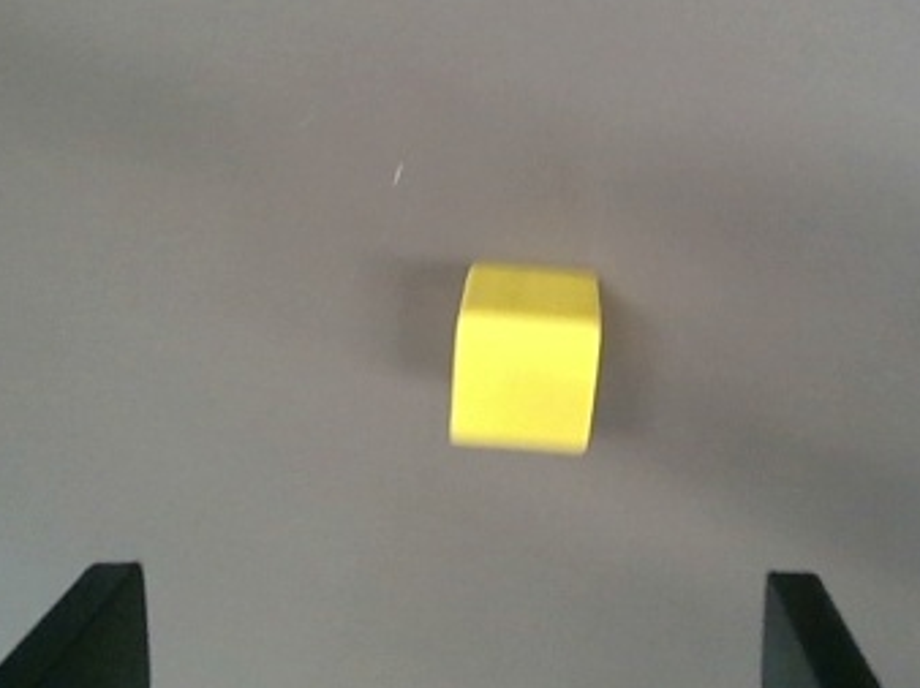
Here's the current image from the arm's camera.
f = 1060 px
1. Is the yellow block rightward of where the gripper currently is? Reply YES or NO.
YES
2. Advance the TCP 33 cm along its approach direction: would it remain short of the yellow block? Reply YES or NO.
NO
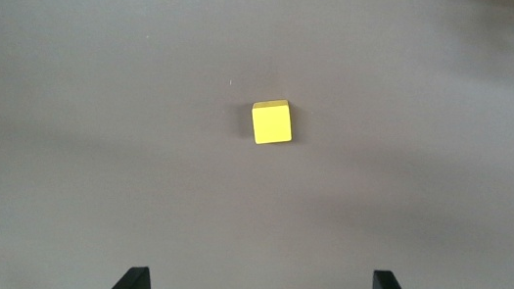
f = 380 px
3. Advance the TCP 50 cm along its approach direction: would it remain short of the yellow block? Reply YES or NO.
NO
